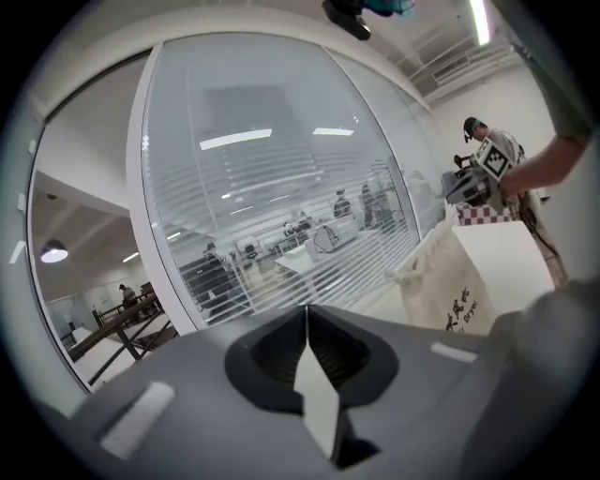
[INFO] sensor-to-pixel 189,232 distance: 12 inches.
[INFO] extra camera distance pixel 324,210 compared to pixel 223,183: 5 inches.
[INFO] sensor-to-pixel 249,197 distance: 15 inches.
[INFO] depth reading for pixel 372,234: 21 inches.
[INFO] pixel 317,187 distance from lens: 18 inches.
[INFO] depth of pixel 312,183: 18 inches.
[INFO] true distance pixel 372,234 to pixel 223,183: 22 inches.
